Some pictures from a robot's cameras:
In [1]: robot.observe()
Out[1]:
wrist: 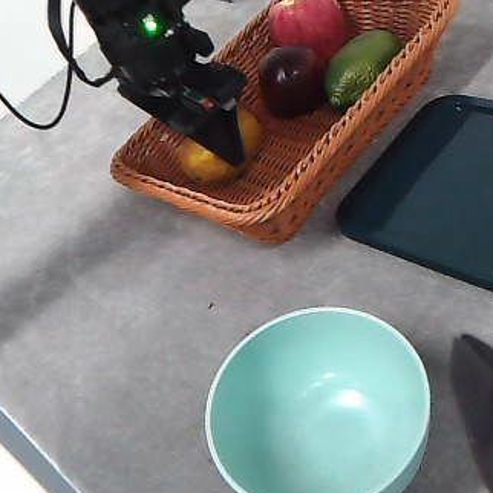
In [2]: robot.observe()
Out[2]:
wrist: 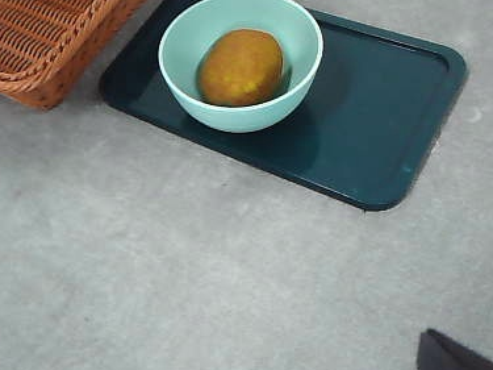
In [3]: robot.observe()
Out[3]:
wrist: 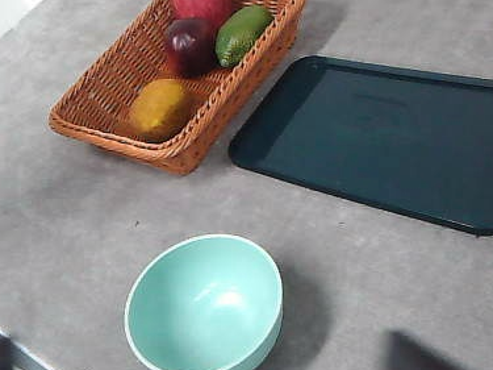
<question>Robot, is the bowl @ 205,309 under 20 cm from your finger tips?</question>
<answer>no</answer>
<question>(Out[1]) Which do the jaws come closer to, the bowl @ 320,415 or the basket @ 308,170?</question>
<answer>the bowl</answer>
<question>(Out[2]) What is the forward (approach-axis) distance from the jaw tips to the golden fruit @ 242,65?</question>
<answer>about 34.5 cm</answer>
